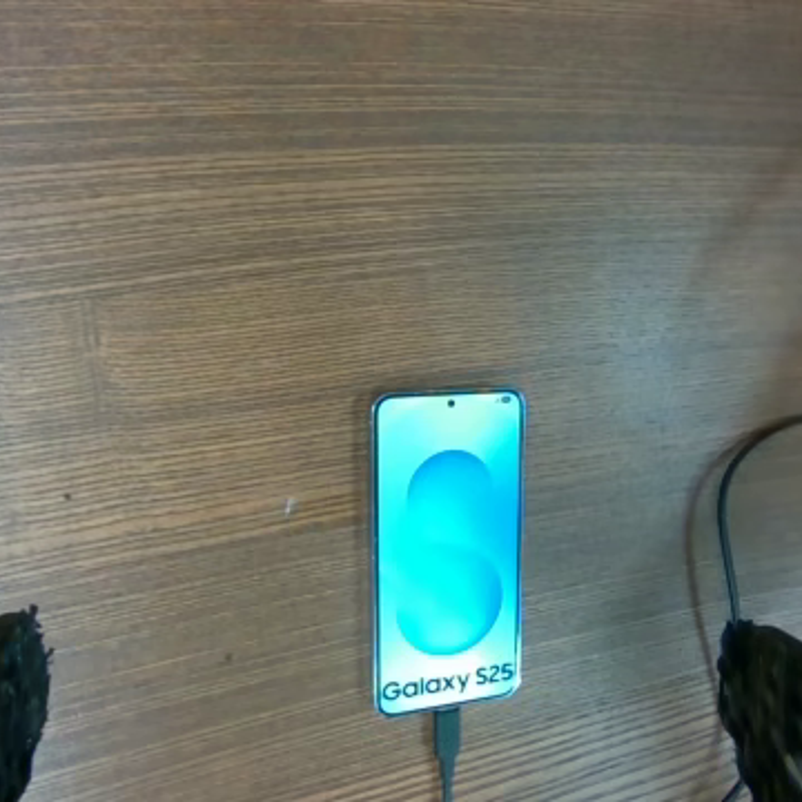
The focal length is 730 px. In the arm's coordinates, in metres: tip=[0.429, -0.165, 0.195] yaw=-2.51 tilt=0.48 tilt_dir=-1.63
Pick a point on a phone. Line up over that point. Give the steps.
Phone: at (448, 435)
Going straight down, the gripper lands at: (234, 441)
Error right in the image ≈ 0.089 m
Error up in the image ≈ 0.000 m
Image right, in the arm's axes = (cos(yaw), sin(yaw)) = (cos(-2.51), sin(-2.51)) = (-0.807, -0.590)
Image up, in the arm's axes = (-sin(yaw), cos(yaw)) = (0.590, -0.807)
Move = error right · image right + error up · image up = 0.089 · (-0.807, -0.590) + 0.000 · (0.590, -0.807) = (-0.072, -0.053) m
Goal = tip + move = (0.429, -0.165) + (-0.072, -0.053) = (0.357, -0.218) m
Length of the move = √((-0.072)² + (-0.053)²) = 0.089 m
Lined up already (within 0.02 m)? 0.089 ≥ 0.02, so no
